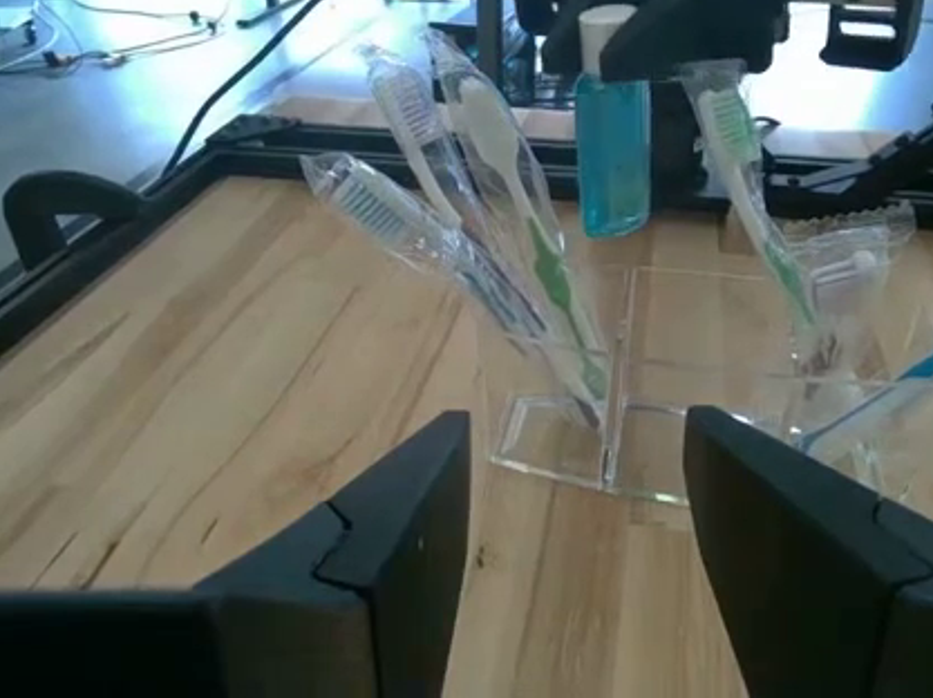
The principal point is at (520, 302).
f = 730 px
Report the vector from the camera to the small teal bottle as three numbers in mm, with axes x right, y down, z forward.
(35, -76, 277)
